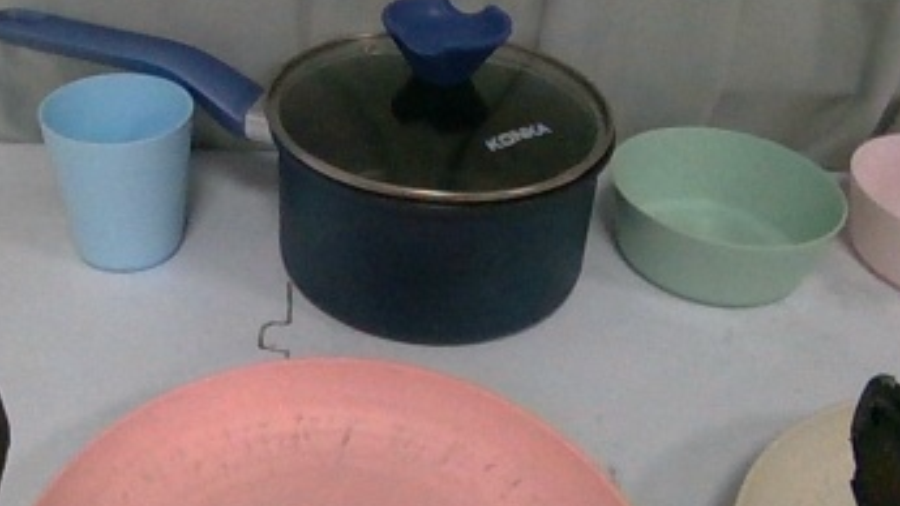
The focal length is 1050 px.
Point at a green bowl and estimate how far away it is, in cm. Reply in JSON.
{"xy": [726, 215], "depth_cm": 59.3}
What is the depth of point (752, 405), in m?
0.47
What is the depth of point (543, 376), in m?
0.49
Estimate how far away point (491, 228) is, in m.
0.46
